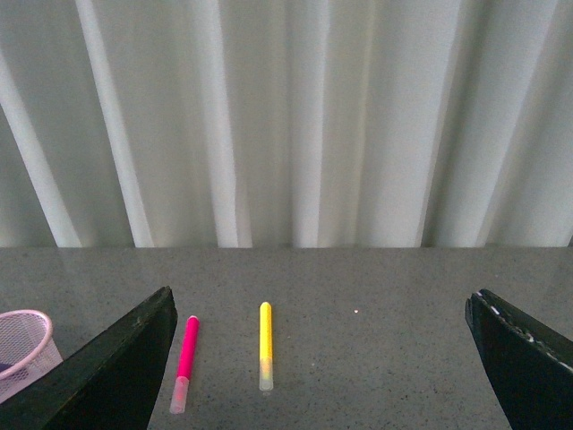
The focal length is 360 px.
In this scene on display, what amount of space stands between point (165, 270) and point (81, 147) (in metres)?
0.244

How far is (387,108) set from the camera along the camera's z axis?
549mm

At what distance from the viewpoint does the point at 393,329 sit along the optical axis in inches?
18.49

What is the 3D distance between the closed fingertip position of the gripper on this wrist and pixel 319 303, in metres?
0.431

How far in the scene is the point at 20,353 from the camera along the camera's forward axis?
0.374 metres

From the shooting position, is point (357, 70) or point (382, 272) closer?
point (357, 70)

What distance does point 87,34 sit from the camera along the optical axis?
46.4cm

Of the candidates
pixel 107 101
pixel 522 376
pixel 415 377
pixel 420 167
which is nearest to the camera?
pixel 522 376

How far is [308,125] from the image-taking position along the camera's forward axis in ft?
1.774

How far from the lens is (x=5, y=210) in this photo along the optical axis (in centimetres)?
62.7

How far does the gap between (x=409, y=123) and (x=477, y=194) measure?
186 mm

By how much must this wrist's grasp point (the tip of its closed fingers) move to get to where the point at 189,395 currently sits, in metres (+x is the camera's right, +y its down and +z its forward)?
(-0.113, 0.168, 0.283)

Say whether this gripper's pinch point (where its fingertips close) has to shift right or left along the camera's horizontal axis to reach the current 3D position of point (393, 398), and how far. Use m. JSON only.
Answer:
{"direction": "right", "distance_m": 0.106}

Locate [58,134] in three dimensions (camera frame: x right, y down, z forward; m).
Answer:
(-0.355, -0.132, 0.549)

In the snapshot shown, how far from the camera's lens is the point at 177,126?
582 millimetres

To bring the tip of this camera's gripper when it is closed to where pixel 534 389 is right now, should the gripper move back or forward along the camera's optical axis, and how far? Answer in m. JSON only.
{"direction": "back", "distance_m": 0.025}

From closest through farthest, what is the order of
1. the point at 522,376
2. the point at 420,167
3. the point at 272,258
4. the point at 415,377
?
the point at 522,376 → the point at 415,377 → the point at 420,167 → the point at 272,258

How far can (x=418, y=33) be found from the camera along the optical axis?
18.98 inches

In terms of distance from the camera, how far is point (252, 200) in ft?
2.027

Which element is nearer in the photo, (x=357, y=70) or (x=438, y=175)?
(x=357, y=70)

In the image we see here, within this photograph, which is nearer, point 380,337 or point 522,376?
point 522,376

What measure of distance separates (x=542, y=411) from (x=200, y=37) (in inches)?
21.08

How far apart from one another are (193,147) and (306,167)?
19.5cm

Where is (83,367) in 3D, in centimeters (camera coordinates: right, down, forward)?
(-3.9, 2.8, 6.8)

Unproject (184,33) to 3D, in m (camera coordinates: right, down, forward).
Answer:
(-0.147, -0.267, 0.508)

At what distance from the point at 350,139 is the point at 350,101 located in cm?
6.0

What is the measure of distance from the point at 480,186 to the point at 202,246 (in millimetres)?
502
